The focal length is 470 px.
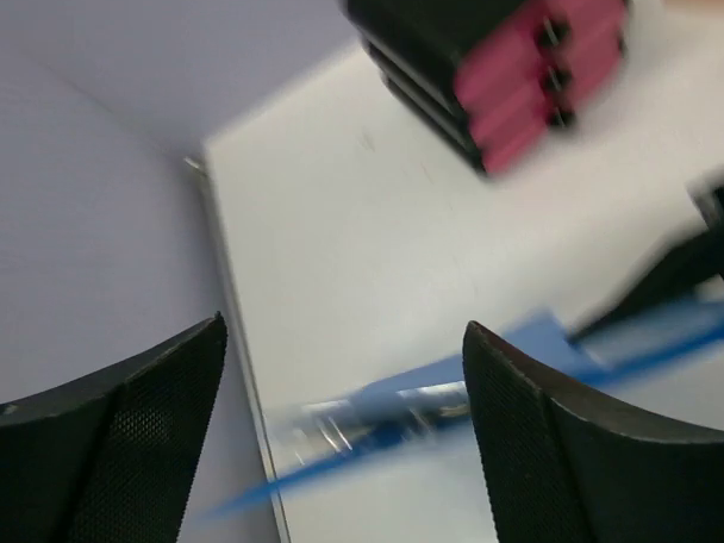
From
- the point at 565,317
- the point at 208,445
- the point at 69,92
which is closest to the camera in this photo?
the point at 565,317

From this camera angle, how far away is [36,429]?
0.212ft

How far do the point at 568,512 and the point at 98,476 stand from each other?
7.9 cm

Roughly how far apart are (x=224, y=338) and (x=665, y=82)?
499mm

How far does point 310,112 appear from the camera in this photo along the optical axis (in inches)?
24.81

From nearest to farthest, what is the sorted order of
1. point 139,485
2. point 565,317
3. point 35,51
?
point 139,485, point 565,317, point 35,51

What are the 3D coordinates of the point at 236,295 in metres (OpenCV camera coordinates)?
(-0.162, 0.031, 0.600)

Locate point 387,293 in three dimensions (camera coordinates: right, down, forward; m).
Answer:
(0.028, 0.024, 0.506)

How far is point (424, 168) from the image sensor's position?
0.536m

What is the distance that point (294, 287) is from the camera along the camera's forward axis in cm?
56.2

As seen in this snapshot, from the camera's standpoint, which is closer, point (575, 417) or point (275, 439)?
point (575, 417)

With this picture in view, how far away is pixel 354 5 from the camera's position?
43.1 cm

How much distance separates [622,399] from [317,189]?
401 mm

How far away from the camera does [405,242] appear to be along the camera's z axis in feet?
1.688

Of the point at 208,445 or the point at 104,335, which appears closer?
the point at 104,335

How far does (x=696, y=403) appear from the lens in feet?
1.235

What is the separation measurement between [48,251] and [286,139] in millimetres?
319

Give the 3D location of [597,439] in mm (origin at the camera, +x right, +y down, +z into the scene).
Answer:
(33, 23, 64)

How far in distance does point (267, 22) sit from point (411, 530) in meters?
0.643

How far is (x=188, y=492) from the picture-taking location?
122 millimetres

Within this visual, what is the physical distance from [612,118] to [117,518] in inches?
20.48

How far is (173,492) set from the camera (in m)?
0.111

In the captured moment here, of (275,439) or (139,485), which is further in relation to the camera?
(275,439)
